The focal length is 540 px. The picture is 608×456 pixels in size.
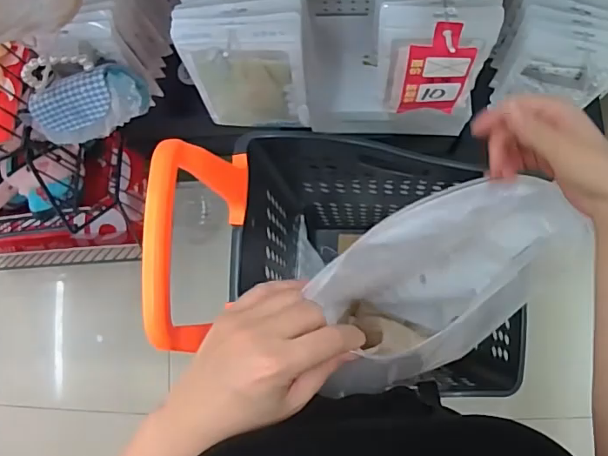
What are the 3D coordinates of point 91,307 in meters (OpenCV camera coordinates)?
(-0.576, 0.193, 1.363)

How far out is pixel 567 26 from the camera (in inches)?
22.73

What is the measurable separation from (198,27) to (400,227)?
356 mm

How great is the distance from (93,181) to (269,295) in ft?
2.72

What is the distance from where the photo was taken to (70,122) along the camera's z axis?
67.8 centimetres

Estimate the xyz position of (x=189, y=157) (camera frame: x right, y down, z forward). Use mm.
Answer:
(-127, -82, 592)

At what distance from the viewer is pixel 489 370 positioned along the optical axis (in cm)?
87.7

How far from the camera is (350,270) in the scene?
0.42 m

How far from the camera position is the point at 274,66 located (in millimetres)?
641

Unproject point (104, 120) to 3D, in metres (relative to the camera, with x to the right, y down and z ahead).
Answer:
(-0.265, -0.154, 0.684)

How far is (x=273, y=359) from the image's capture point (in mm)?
290

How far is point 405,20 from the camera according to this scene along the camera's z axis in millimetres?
583

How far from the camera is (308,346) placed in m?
0.30

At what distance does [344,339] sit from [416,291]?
36.8cm

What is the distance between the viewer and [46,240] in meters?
1.41
